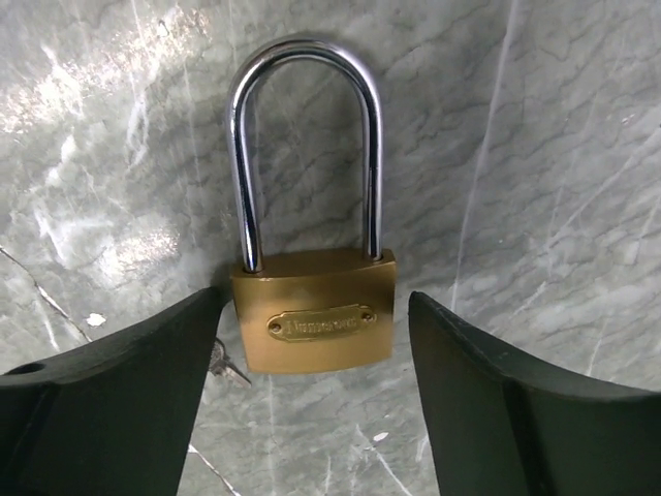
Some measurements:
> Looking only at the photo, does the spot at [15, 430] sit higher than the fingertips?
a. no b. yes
a
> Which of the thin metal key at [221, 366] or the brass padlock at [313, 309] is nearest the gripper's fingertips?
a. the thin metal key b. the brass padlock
b
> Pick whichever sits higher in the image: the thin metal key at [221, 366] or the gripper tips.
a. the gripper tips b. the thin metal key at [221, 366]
a
